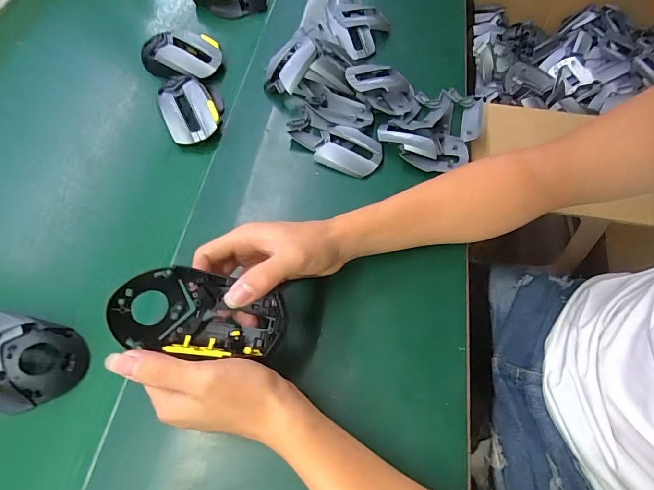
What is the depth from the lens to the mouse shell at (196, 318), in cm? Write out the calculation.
Opposite edges: (108, 300), (285, 327)
Physical size parallel to the image plane ~ 13.7 cm
Size in pixels = sqrt((285 - 108)**2 + (327 - 300)**2) = 179 px
Focal length ~ 390 px
Depth = focal length * physical size / size in pixels = 390 * 13.7 / 179 = 29.8 cm
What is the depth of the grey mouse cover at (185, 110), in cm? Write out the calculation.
Opposite edges: (174, 77), (202, 141)
Physical size parallel to the image plane ~ 8.6 cm
Size in pixels = sqrt((202 - 174)**2 + (141 - 77)**2) = 70 px
Depth = focal length * physical size / size in pixels = 390 * 8.6 / 70 = 47.9 cm
